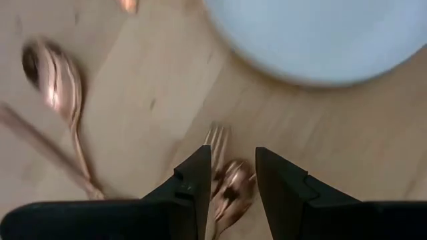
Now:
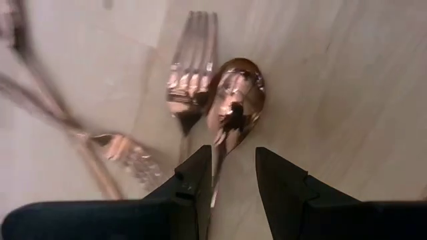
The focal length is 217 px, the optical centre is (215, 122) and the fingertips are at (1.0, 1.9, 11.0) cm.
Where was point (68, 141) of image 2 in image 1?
[85, 198]
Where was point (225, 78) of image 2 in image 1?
[231, 167]
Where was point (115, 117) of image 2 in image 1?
[133, 185]
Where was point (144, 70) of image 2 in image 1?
[168, 154]
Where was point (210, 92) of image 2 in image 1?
[222, 173]
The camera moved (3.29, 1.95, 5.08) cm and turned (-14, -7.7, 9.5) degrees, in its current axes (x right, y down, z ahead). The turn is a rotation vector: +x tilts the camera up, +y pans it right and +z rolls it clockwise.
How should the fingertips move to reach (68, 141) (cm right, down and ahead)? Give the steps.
Match in image 1: (85, 198)
Lens distortion: small
Without the rotation = (85, 198) rotated by (14, 7.7, -9.5) degrees = (136, 155)
Shift in x = 136 - 68 = 68 px
Pixels from centre = 136 - 215 = -79 px
Depth = (focal length × move right - pixels from centre × move ahead) / shift = (217 × 3.29 - (-79) × 5.08) / 68 = (713.93 - (-401.32)) / 68 = 1115.25 / 68 = 16.4 cm
Right of the camera = (x - centre x) × depth / focal length = (68 - 215) × 16.4 / 217 = -11.1 cm
Down from the camera = (y - centre y) × depth / focal length = (141 - 122) × 16.4 / 217 = 1.4 cm
From the fingertips = (right, down, depth) - fingertips = (-11.1, 1.4, 16.4) - (1.0, 1.9, 11.0) = (-12.1, -0.5, 5.4) cm
Is that point where the fingertips would close? no
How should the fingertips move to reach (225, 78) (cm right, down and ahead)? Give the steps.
Match in image 1: (231, 167)
Lens distortion: small
Without the rotation = (231, 167) rotated by (14, 7.7, -9.5) degrees = (263, 108)
Shift in x = 263 - 225 = 38 px
Pixels from centre = 263 - 215 = 48 px
Depth = (focal length × move right - pixels from centre × move ahead) / shift = (217 × 3.29 - 48 × 5.08) / 38 = (713.93 - 243.84) / 38 = 470.09 / 38 = 12.4 cm
Right of the camera = (x - centre x) × depth / focal length = (225 - 215) × 12.4 / 217 = 0.6 cm
Down from the camera = (y - centre y) × depth / focal length = (78 - 122) × 12.4 / 217 = -2.5 cm
From the fingertips = (right, down, depth) - fingertips = (0.6, -2.5, 12.4) - (1.0, 1.9, 11.0) = (-0.4, -4.4, 1.4) cm
Is that point where the fingertips would close? no
